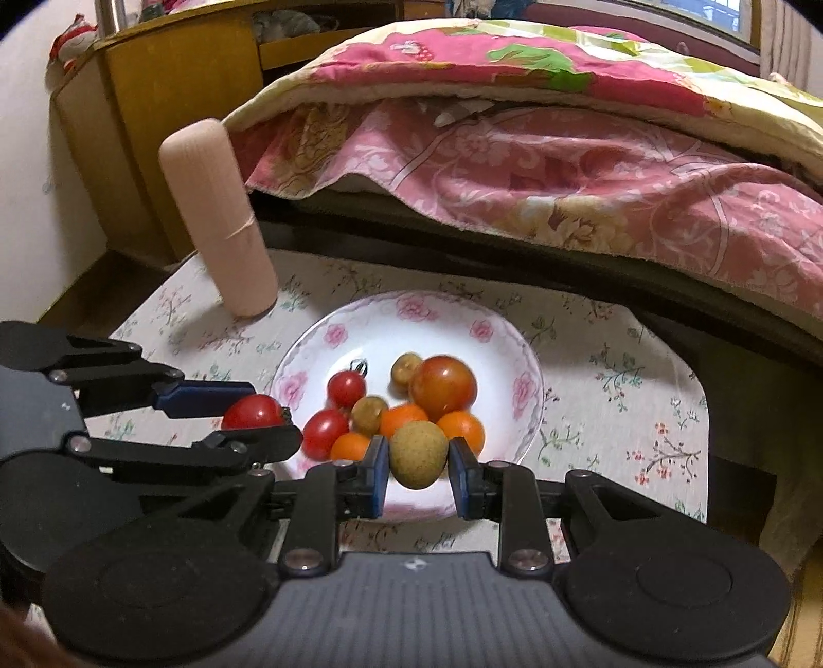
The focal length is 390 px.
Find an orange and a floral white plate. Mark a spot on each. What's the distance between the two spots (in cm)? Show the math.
Orange: pixel (458, 423), depth: about 21.7 cm
Floral white plate: pixel (378, 328), depth: about 30.3 cm
Difference in the image plane: about 8.1 cm
Depth difference = 30.3 - 21.7 = 8.6 cm
Straight-line distance = sqrt(difference in the image plane^2 + depth difference^2) = sqrt(8.1^2 + 8.6^2) = 11.8 cm
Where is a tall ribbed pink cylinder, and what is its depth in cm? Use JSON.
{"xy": [198, 163], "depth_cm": 22.5}
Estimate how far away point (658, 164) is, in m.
0.202
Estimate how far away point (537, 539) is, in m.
0.063
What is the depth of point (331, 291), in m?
0.363
